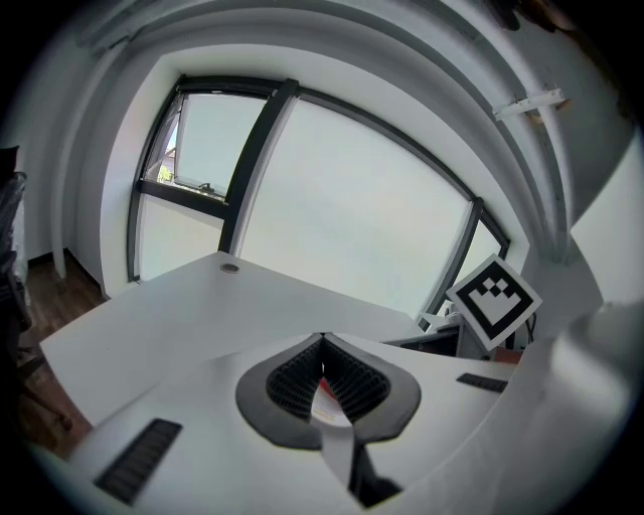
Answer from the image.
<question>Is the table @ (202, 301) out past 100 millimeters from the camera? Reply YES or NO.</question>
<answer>YES</answer>
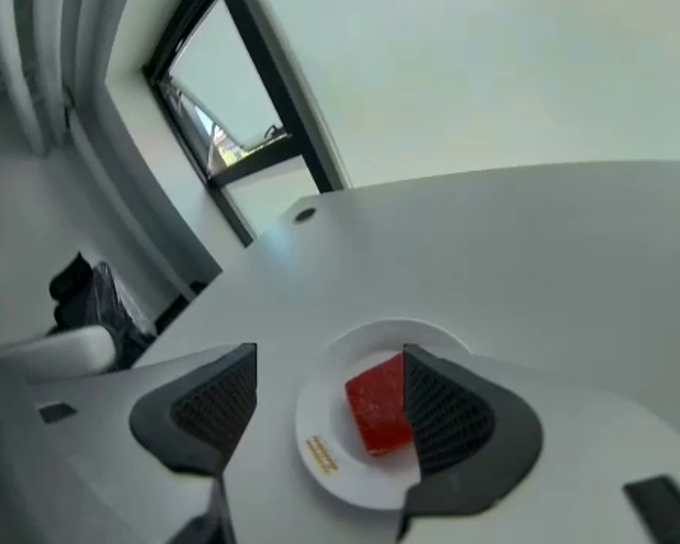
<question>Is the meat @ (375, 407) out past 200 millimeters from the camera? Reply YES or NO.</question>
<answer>NO</answer>
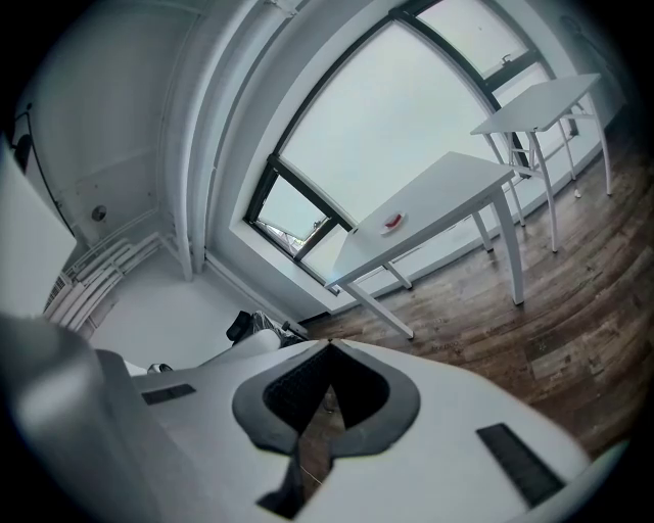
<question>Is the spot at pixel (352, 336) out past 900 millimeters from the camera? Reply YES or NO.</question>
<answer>YES</answer>
